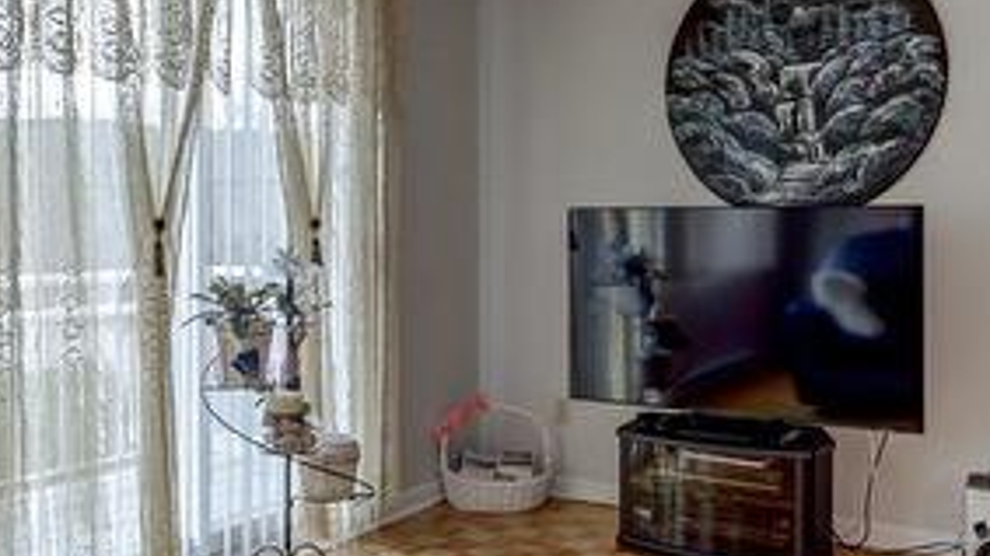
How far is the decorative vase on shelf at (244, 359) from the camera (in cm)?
318.9
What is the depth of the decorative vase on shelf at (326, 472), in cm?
347.5
